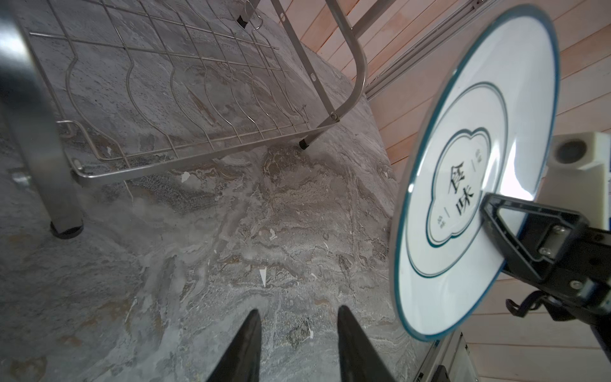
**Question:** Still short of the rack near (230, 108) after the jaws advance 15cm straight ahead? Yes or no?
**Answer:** yes

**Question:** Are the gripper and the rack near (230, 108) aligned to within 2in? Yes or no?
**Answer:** no

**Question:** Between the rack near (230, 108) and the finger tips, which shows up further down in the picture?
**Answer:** the finger tips

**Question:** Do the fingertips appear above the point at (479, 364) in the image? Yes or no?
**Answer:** yes

